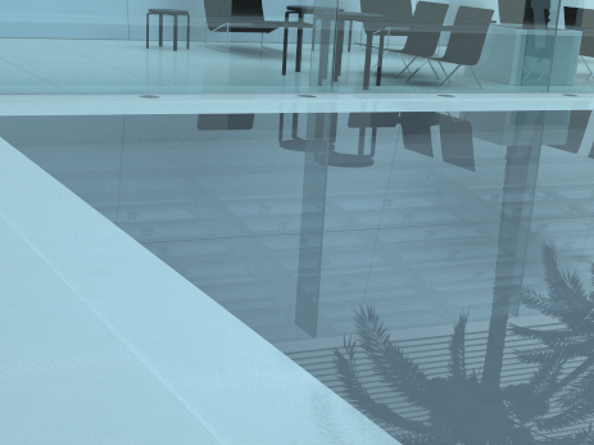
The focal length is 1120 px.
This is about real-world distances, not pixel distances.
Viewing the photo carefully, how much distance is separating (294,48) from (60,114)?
2914 millimetres

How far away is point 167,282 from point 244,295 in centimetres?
37

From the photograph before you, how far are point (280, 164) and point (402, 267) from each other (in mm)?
2724

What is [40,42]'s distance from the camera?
10.7 m

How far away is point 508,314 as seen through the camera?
495cm

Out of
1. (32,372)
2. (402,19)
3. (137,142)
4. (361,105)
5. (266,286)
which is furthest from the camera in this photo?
(402,19)

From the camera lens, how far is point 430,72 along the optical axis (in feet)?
41.5

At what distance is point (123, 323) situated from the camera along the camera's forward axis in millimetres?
4455

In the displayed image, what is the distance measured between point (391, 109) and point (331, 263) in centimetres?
606

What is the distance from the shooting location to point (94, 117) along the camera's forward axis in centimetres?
991

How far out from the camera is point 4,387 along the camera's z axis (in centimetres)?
367

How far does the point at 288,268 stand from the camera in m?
5.49

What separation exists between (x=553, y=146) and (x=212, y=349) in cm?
617

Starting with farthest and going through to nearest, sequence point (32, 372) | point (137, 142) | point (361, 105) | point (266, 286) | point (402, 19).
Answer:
1. point (402, 19)
2. point (361, 105)
3. point (137, 142)
4. point (266, 286)
5. point (32, 372)

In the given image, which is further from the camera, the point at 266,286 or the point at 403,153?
the point at 403,153

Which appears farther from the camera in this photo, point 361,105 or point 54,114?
point 361,105

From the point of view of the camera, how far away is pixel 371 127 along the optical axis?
10.3m

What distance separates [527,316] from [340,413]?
152 centimetres

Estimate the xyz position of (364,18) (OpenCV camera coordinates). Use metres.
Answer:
(0.71, -2.09, 12.14)

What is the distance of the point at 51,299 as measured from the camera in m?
4.64

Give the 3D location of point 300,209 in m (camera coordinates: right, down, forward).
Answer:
(0.02, -0.07, 6.80)

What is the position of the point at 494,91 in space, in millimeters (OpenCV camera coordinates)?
(2238, -1454, 13074)
